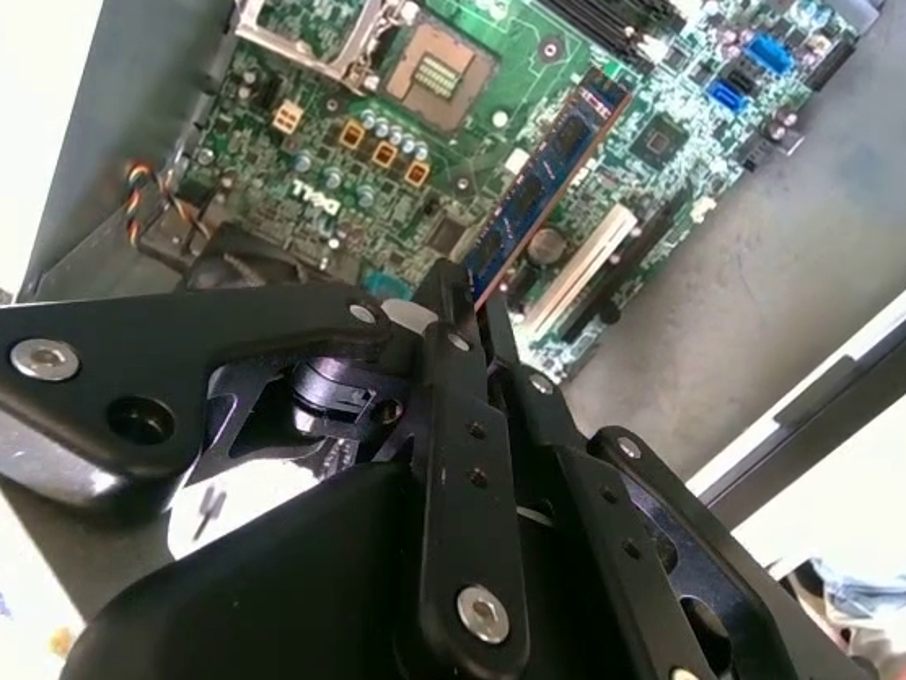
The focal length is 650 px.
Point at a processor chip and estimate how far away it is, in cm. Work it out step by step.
Position in the image: (440, 74)
Opposite edges: (415, 113), (462, 38)
Size in the image = √((462 - 415)² + (113 - 38)²) = 89 px
Physical size ≈ 4.0 cm
Depth = focal length · physical size / size in the image = 650 · 4.0 / 89 = 29.2 cm
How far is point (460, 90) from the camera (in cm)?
30.6
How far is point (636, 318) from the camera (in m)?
0.361
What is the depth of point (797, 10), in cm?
28.7
